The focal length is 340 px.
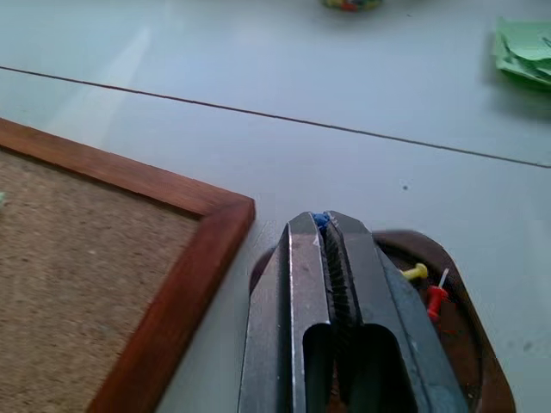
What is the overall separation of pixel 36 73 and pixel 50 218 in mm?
158

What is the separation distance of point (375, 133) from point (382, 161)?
0.070 ft

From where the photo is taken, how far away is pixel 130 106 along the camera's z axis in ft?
0.762

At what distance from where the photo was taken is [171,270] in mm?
147

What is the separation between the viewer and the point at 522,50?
0.658ft

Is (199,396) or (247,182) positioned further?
(247,182)

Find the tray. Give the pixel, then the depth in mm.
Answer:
(470,343), 122 mm

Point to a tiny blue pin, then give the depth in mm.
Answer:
(319, 220), 90 mm

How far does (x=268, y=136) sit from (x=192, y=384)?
135 millimetres

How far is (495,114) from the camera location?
202 millimetres

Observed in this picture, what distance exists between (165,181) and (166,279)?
0.055 metres

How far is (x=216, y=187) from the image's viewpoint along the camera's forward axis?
17.2 cm

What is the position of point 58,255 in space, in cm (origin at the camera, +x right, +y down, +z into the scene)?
(-9.8, 2.2, 15.4)

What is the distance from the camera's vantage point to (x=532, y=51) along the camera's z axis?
0.655 ft

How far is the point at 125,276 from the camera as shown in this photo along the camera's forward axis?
0.484 feet

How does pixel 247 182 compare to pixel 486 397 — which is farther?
pixel 247 182

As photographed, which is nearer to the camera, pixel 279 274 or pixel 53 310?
pixel 279 274

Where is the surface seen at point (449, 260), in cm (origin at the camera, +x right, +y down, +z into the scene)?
(7.5, 2.3, 14.1)

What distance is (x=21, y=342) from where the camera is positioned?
5.18 inches
